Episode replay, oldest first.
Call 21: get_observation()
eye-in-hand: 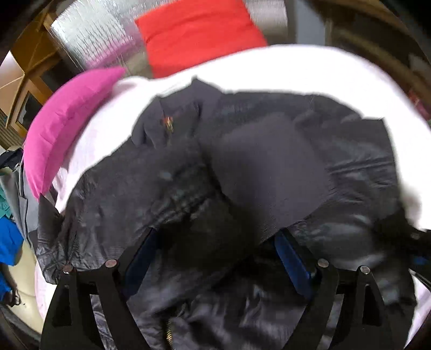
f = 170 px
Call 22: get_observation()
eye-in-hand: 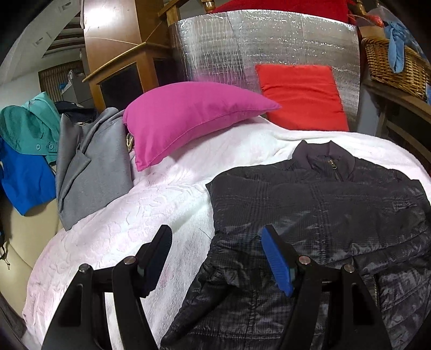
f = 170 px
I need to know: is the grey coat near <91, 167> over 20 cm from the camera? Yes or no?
Yes.
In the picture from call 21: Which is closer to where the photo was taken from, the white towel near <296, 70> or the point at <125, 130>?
white towel near <296, 70>
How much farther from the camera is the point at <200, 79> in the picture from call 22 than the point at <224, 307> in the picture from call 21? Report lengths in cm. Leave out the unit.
63.9
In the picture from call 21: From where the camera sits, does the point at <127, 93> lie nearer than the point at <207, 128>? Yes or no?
No.
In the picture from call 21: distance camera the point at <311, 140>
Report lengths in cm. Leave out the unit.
13.7
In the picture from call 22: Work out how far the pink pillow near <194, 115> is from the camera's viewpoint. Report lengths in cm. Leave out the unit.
32.9
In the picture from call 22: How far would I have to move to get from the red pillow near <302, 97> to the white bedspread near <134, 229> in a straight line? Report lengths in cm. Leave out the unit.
74.4
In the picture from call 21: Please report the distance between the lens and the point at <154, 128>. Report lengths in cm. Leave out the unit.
23.5
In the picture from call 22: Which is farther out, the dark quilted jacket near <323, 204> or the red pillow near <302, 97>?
red pillow
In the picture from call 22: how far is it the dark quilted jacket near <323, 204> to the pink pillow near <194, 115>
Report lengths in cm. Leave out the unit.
29.5
